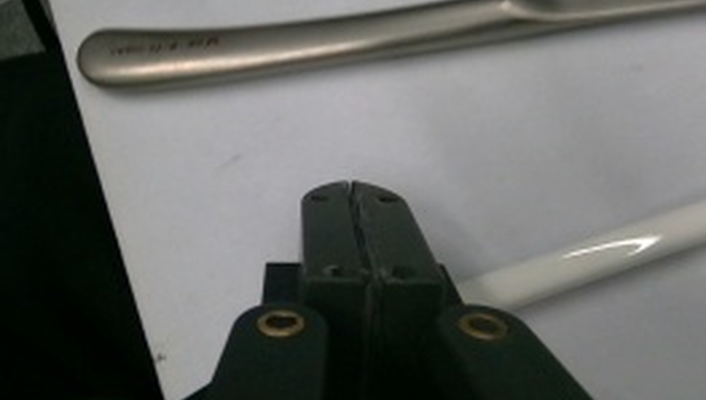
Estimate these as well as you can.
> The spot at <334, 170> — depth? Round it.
Roughly 13 cm.
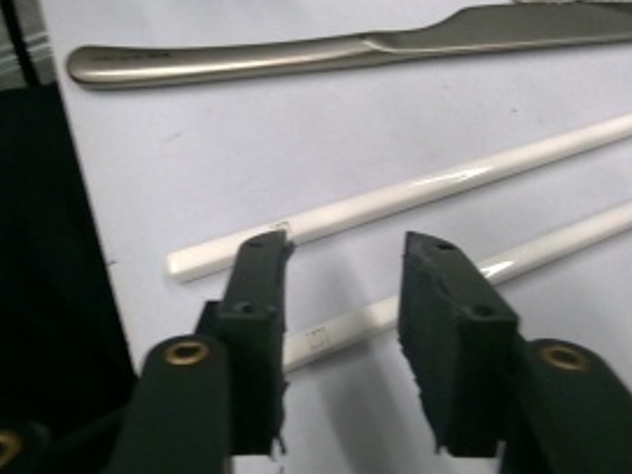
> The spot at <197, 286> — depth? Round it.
Roughly 14 cm.
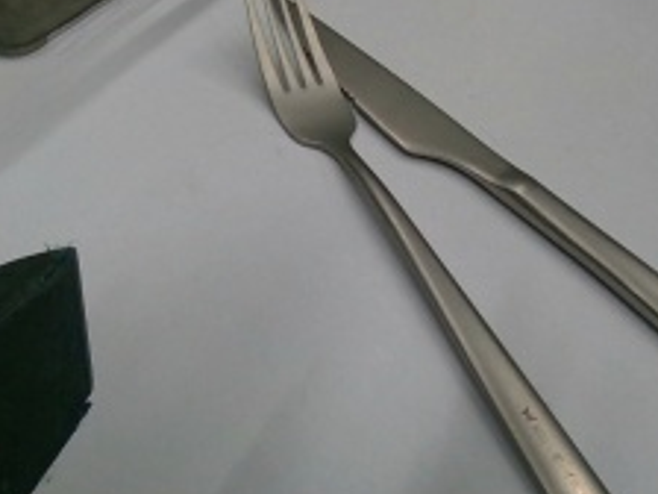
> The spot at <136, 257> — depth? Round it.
Roughly 17 cm.
